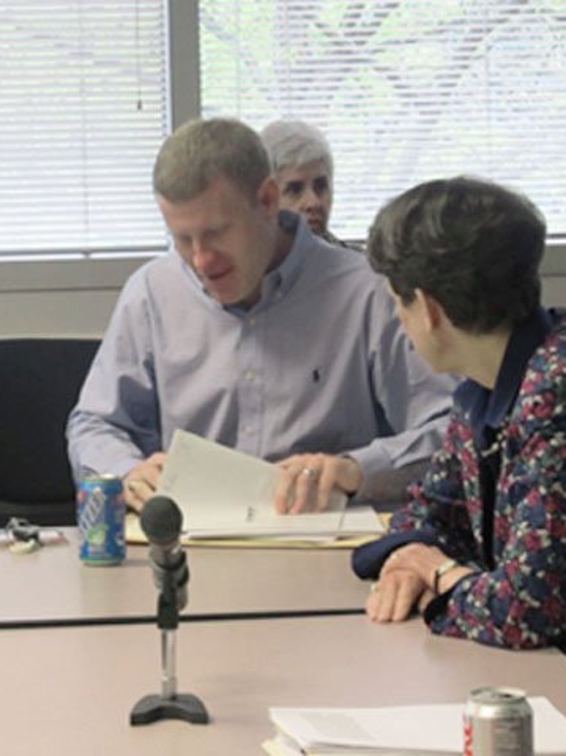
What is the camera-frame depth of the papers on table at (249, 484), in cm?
271.5
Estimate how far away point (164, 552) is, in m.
1.702
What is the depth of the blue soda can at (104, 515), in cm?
252.0
